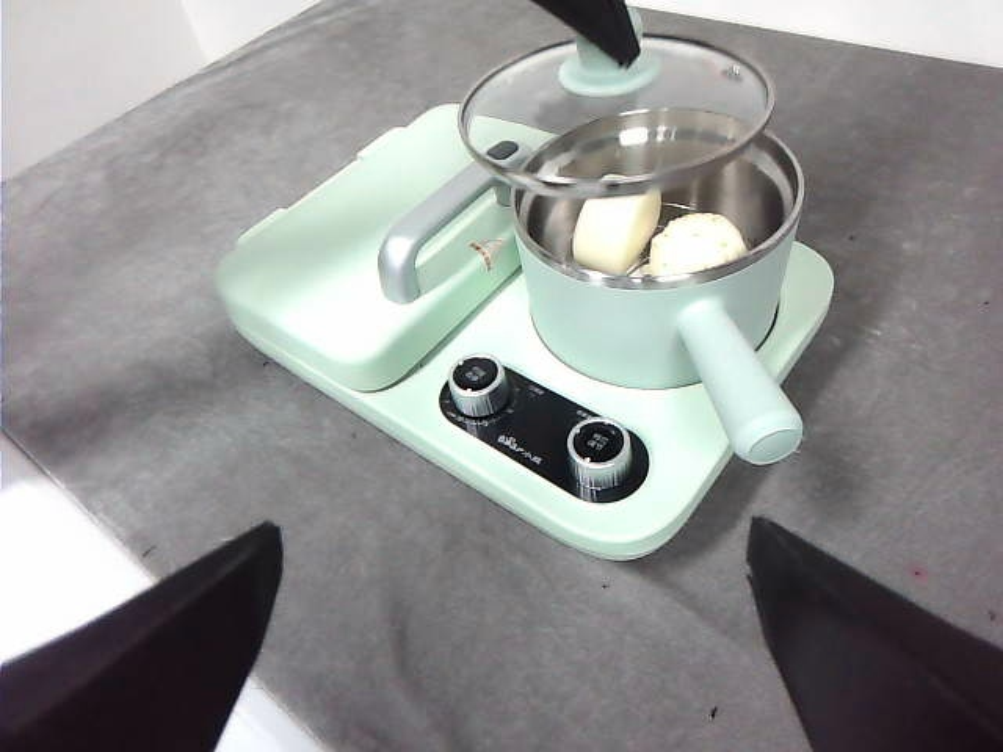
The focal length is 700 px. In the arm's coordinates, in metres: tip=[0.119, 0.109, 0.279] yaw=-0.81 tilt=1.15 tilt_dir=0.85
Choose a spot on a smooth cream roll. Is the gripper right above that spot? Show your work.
Smooth cream roll: pixel (615, 231)
Going straight down, the gripper lands: below the picture
Gap right in the picture ≈ 0.032 m
Gap up in the picture ≈ 0.275 m
Picture right, in the arm's axes = (cos(yaw), sin(yaw)) = (cos(-0.81), sin(-0.81)) = (0.689, -0.724)
Picture up, in the arm's axes = (-sin(yaw), cos(yaw)) = (0.724, 0.689)
Move = gap right * picture right + gap up * picture up = 0.032 * (0.689, -0.724) + 0.275 * (0.724, 0.689) = (0.221, 0.166) m
Goal = tip + move = (0.119, 0.109) + (0.221, 0.166) = (0.340, 0.275) m
Distance to move = sqrt(0.221^2 + 0.166^2) = 0.276 m
Lined up (within 0.02 m)? 0.276 >= 0.02, so no
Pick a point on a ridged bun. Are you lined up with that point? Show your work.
Ridged bun: pixel (701, 242)
Going straight down, the gripper lands: below the picture
Gap right in the picture ≈ 0.077 m
Gap up in the picture ≈ 0.257 m
Picture right, in the arm's axes = (cos(yaw), sin(yaw)) = (cos(-0.81), sin(-0.81)) = (0.689, -0.724)
Picture up, in the arm's axes = (-sin(yaw), cos(yaw)) = (0.724, 0.689)
Move = gap right * picture right + gap up * picture up = 0.077 * (0.689, -0.724) + 0.257 * (0.724, 0.689) = (0.239, 0.121) m
Goal = tip + move = (0.119, 0.109) + (0.239, 0.121) = (0.358, 0.230) m
Distance to move = sqrt(0.239^2 + 0.121^2) = 0.268 m
Lined up (within 0.02 m)? 0.268 >= 0.02, so no
